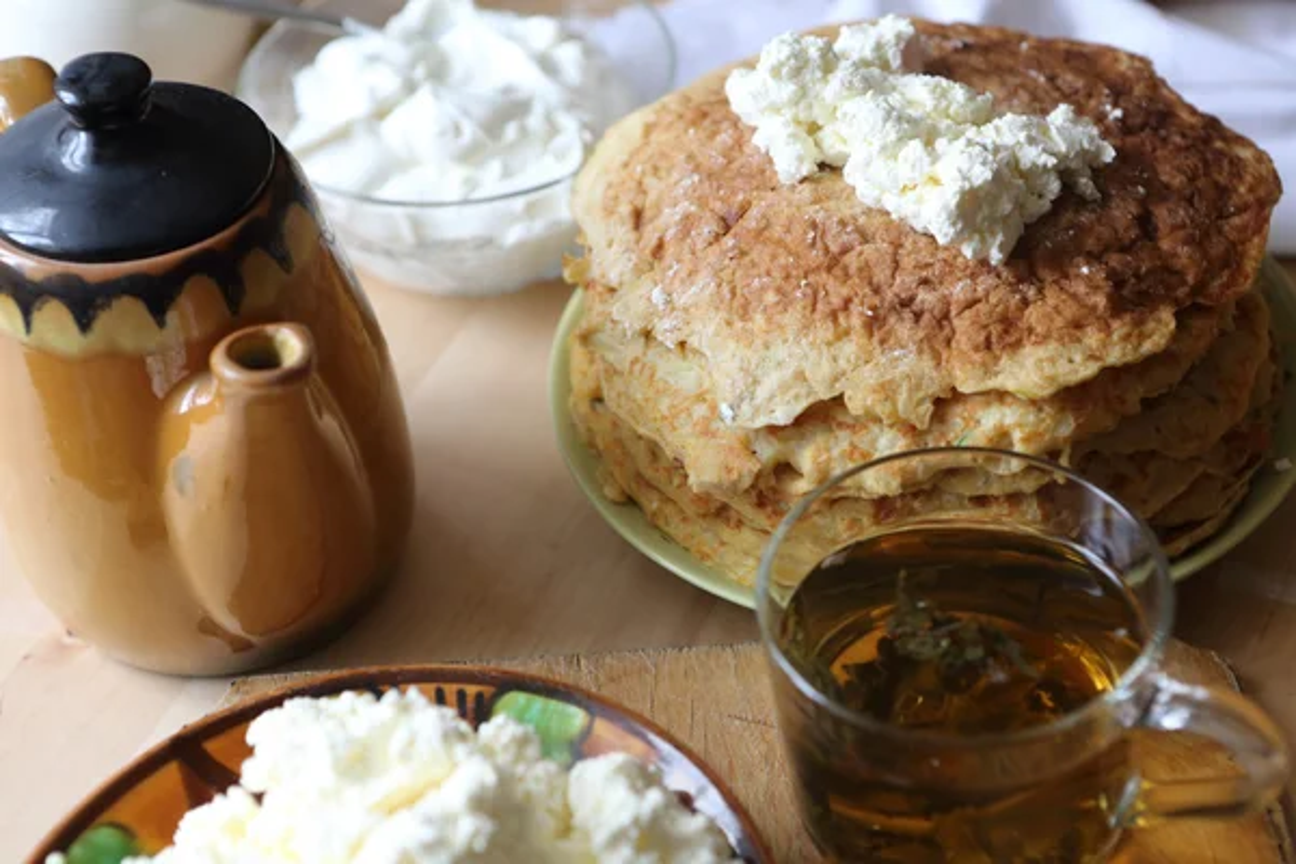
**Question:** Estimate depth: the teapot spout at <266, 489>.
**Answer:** Approx. 62.2 centimeters

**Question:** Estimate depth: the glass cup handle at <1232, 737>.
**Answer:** Approx. 55.5 centimeters

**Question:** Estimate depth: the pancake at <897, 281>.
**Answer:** Approx. 64.2 centimeters

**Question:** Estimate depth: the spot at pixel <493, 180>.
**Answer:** Approx. 80.3 centimeters

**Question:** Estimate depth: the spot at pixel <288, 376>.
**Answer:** Approx. 59.4 centimeters

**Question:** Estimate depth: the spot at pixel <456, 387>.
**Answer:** Approx. 78.5 centimeters

